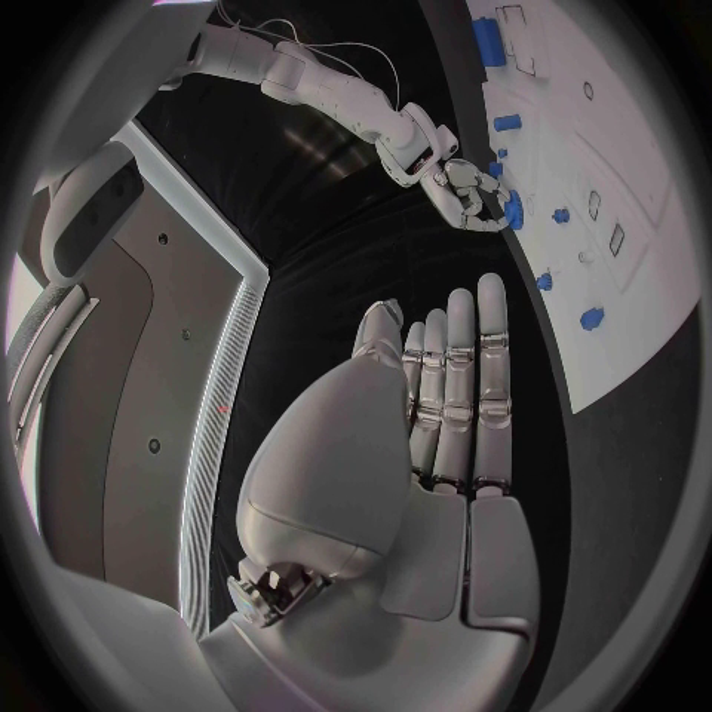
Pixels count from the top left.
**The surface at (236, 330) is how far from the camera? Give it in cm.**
133.9 cm.

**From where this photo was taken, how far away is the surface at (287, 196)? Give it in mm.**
1164 mm.

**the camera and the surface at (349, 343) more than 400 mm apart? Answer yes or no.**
Yes.

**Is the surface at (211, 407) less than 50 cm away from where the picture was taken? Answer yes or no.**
No.

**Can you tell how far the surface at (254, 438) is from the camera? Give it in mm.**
1033 mm.

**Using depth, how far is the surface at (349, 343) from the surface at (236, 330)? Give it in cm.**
98.5 cm.

